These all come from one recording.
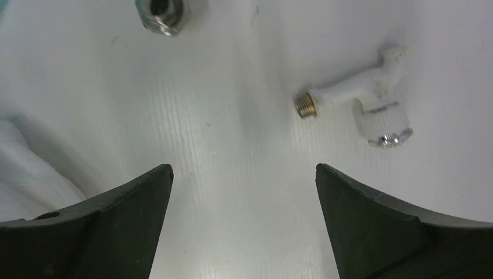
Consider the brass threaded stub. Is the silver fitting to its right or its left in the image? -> Left
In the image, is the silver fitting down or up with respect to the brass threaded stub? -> Up
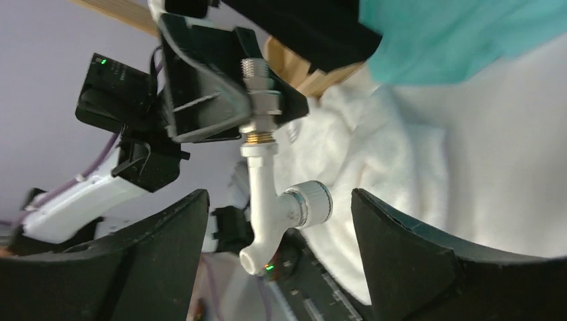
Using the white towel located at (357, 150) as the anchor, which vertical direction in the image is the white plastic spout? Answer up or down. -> Down
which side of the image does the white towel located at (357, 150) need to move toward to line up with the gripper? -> Left
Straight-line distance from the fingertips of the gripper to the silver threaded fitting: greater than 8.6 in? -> No
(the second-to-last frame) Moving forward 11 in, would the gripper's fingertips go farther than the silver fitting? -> Yes
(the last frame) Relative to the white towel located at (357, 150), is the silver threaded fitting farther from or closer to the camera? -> Closer
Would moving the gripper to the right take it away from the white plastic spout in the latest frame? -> No
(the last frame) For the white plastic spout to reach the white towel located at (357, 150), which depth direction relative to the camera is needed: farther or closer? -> Farther
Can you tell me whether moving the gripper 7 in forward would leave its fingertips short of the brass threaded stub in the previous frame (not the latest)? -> No
